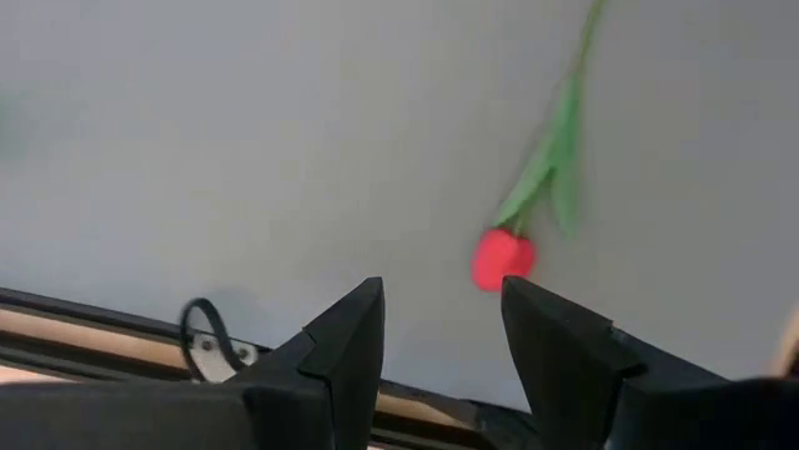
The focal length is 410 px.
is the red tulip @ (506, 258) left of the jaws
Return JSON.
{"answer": false}

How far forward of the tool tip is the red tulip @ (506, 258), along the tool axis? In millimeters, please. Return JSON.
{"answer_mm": 155}

